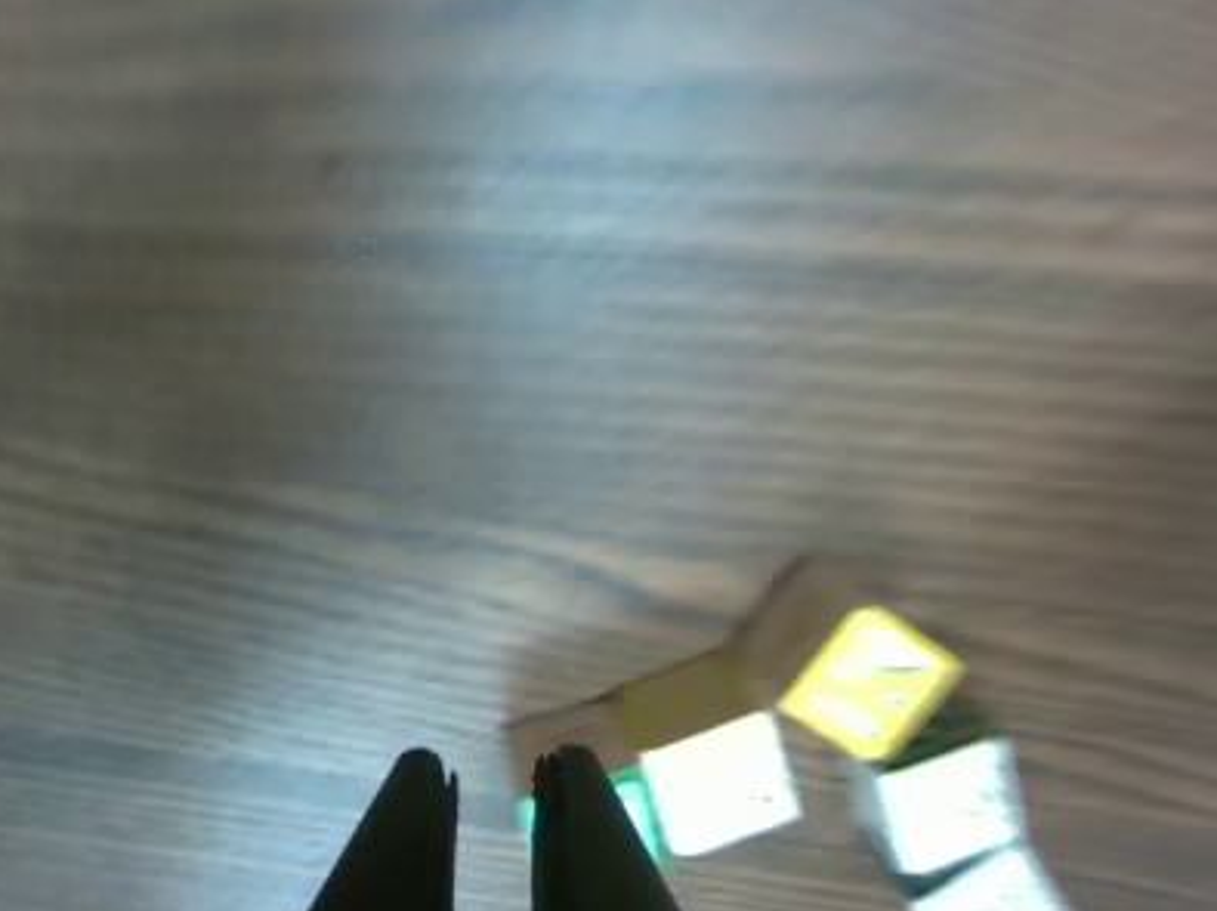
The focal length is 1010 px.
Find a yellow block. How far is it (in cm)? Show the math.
Position in the image: (878, 680)
Edges: (831, 739), (917, 630)
Apparent size = √((917 - 831)² + (739 - 630)²) = 139 px
Physical size ≈ 3.1 cm
Depth = focal length · physical size / apparent size = 1010 · 3.1 / 139 = 22.5 cm
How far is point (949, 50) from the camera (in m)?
0.218
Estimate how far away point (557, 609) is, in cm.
24.4
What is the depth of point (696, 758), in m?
0.225
